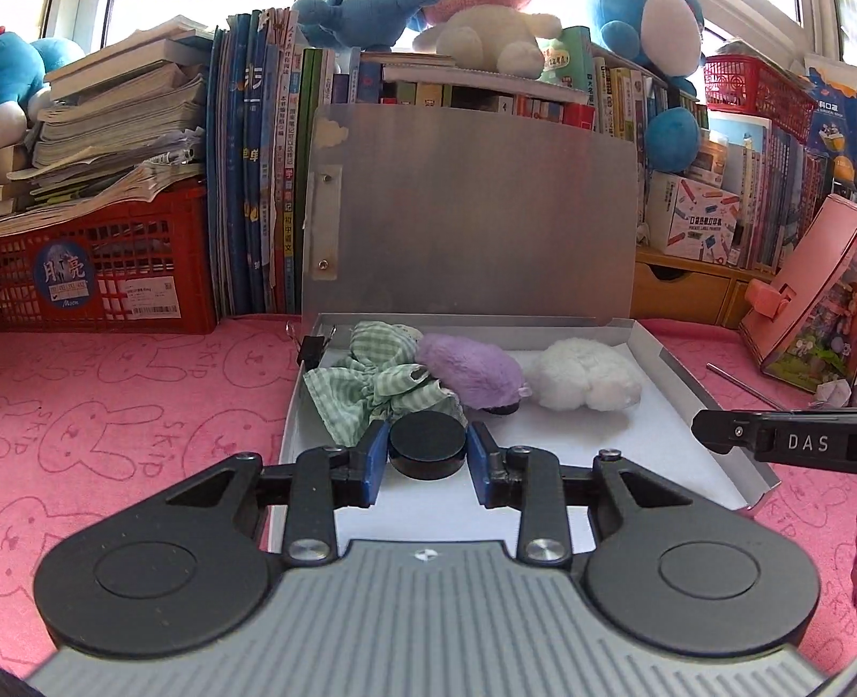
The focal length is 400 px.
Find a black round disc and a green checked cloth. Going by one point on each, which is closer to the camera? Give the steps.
Black round disc: pixel (427, 445), depth ≈ 13.6 cm
Green checked cloth: pixel (370, 386), depth ≈ 23.1 cm
Depths: 13.6 < 23.1
Closer to the camera: black round disc
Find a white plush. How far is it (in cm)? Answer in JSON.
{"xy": [584, 381], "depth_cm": 26.1}
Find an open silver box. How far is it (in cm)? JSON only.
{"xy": [697, 397], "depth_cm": 26.7}
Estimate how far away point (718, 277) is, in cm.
41.5
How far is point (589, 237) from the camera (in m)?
0.355
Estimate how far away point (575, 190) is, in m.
0.346
